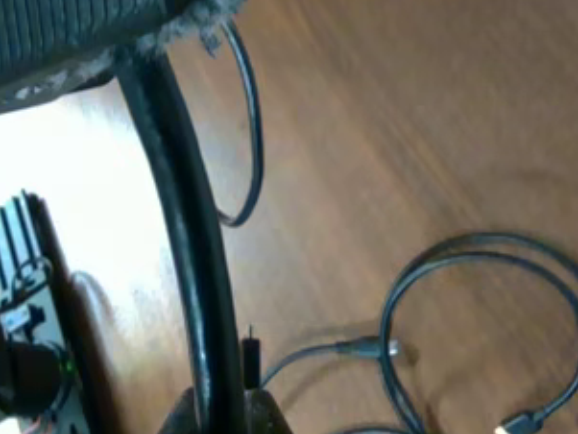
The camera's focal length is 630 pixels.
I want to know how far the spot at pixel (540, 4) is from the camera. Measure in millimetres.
500 millimetres
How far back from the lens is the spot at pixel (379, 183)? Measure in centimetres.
50.5 centimetres
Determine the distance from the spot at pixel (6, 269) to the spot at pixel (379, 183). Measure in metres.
0.370 metres
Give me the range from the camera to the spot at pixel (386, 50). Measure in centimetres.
53.7 centimetres
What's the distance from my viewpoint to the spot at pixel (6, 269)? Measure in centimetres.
59.4 centimetres
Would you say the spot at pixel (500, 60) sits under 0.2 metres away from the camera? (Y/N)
N
